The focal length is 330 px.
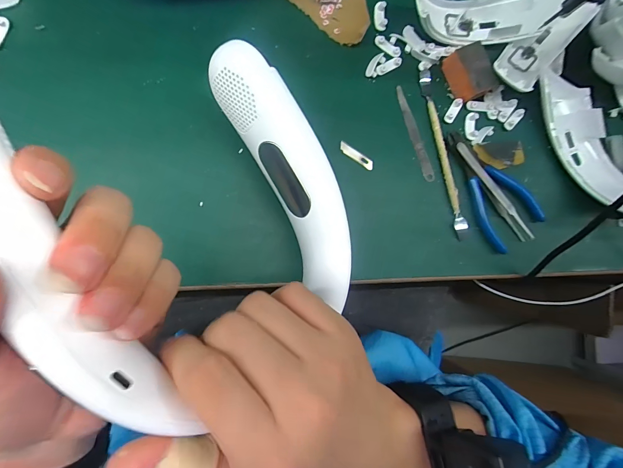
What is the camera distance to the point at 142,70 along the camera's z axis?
11.08 inches

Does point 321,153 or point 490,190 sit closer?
point 321,153

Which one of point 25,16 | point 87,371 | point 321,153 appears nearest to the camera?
point 87,371

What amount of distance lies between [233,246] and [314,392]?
16.7 cm

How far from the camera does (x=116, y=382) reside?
119 millimetres

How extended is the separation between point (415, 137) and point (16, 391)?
32.1 cm

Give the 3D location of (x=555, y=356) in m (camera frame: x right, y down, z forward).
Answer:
(0.523, 0.261, 0.705)

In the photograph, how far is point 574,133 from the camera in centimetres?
33.2

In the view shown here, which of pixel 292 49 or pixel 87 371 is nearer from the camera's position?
pixel 87 371

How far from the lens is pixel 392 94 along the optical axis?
12.44 inches

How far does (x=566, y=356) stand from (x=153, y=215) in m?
0.812

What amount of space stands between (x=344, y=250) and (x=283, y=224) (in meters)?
0.065

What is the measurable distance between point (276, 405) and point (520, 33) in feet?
1.252

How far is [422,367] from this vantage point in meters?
0.369

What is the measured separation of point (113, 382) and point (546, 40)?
0.444 m

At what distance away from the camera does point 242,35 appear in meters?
0.299

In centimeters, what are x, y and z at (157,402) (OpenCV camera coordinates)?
(-6.2, 6.7, 13.2)

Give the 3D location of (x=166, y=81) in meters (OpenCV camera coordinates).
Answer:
(-0.125, -0.132, 0.284)

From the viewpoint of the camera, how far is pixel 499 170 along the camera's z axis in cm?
31.5

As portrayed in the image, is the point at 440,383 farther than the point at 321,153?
Yes

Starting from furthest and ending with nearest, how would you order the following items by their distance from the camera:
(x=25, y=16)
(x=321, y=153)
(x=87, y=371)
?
(x=25, y=16), (x=321, y=153), (x=87, y=371)

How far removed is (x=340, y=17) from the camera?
311 mm

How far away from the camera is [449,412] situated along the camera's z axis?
22.5cm
